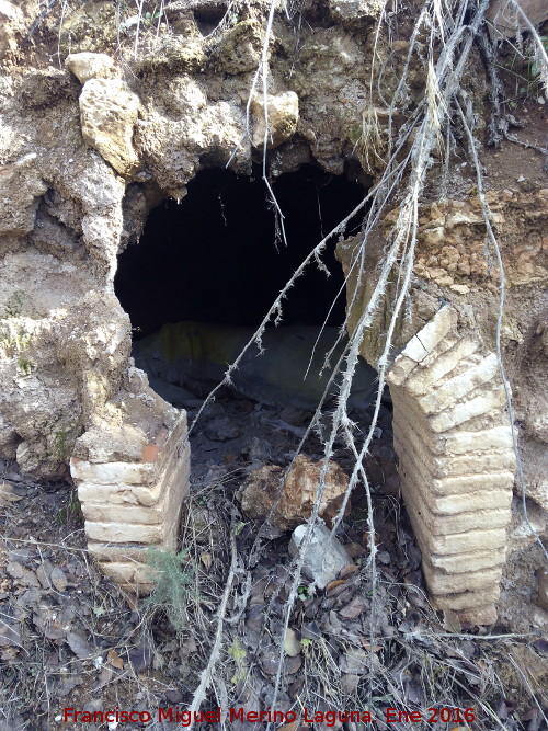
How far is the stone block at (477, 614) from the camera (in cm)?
245.3
